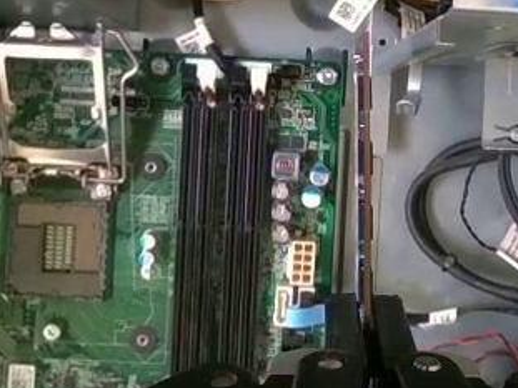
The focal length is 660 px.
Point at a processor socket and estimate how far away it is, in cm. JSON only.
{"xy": [60, 245], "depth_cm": 28.2}
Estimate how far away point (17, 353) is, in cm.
28.3
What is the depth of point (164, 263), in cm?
28.5
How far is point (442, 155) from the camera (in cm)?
29.9
